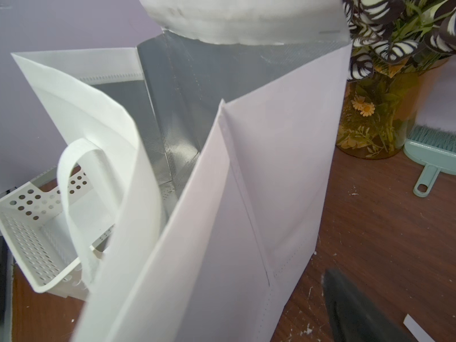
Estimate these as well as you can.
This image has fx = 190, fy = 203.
- Which way should the end effector shift to line up with the amber vase, left or right?
- Right
- how far in front of the tool tip is the amber vase, along the approach
Round it. Spell it out.
- Twenty-eight centimetres
